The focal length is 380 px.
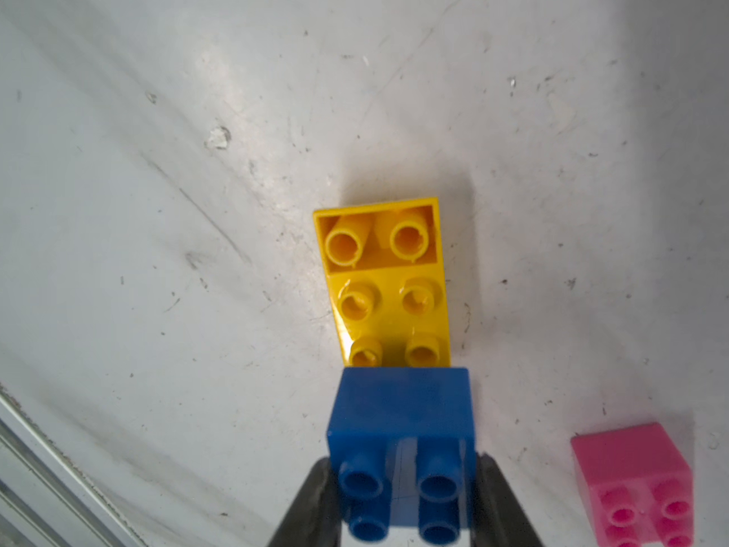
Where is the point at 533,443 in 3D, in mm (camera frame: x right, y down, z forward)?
(65, 60, 139)

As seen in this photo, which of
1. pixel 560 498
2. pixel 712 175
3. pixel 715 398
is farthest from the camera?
pixel 560 498

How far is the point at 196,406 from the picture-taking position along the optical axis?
15.6 centimetres

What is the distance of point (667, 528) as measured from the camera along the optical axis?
118 mm

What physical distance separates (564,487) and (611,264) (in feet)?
0.30

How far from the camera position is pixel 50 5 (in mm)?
104

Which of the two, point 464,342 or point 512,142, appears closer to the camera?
point 512,142

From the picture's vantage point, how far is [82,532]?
8.11 inches

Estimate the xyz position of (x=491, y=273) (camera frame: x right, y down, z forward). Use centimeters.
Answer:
(4.0, 0.0, 11.4)

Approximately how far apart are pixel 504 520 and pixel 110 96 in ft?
0.45

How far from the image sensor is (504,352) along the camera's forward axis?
0.12 meters

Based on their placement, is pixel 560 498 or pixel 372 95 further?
pixel 560 498

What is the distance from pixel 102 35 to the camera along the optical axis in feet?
0.34

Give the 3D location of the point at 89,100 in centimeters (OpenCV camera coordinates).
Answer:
(-7.5, -4.5, 11.2)

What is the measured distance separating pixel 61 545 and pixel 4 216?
0.17 meters

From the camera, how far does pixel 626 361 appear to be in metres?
0.12

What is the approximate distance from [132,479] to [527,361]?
0.18 metres

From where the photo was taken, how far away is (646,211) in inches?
3.89

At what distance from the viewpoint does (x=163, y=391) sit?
0.16 meters

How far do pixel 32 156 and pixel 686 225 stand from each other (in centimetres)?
19.2

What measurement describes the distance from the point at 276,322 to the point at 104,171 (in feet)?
0.22

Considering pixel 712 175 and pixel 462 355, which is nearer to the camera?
pixel 712 175

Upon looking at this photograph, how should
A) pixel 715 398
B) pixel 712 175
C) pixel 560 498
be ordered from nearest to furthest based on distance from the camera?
1. pixel 712 175
2. pixel 715 398
3. pixel 560 498
